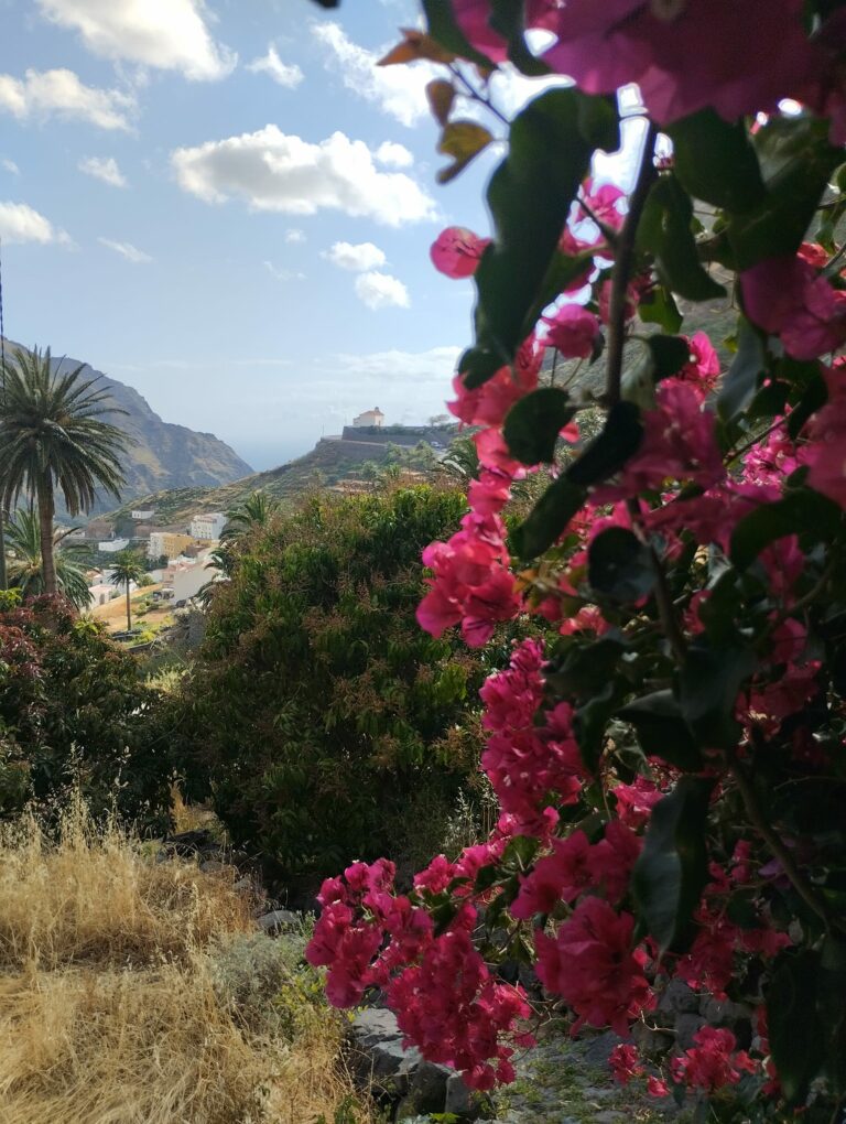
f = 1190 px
Prompt: For this image, determine the depth of the pink bougainvillea flower at (596, 965).
Response: 46.3 centimetres.

Prompt: For this image, determine the depth of the thin branch at (626, 269).
Response: 39.6 centimetres.

Prompt: For this image, determine the depth of the green leaf at (532, 217).
Response: 37.6 centimetres.

Prompt: For this image, determine the depth of the point at (625, 537).
Response: 40.4 centimetres.

Prompt: For this image, determine the depth of the point at (647, 427).
Response: 39.1 centimetres.

Prompt: For this image, determine the depth of the point at (462, 596).
Response: 49.0 centimetres.

Prompt: Quick one: depth of the point at (835, 99)?
Response: 36.4 centimetres.

Prompt: What's the as-the-crow-flies distance from the green leaf at (532, 217) to the point at (647, 427)?
Response: 7.7 centimetres.

